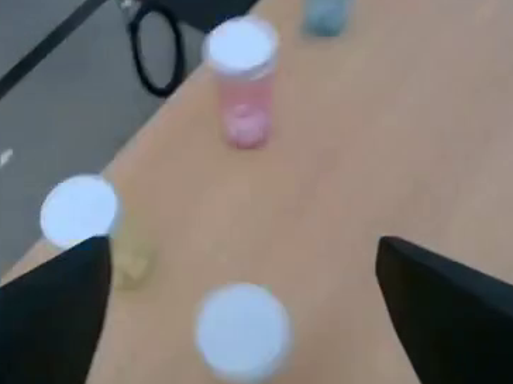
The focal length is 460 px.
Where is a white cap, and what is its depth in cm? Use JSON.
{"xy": [81, 207], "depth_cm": 15.1}
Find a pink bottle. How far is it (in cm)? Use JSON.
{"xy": [243, 42], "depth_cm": 17.5}
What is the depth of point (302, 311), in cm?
19.0
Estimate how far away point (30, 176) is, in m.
1.431
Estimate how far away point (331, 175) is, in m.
0.216
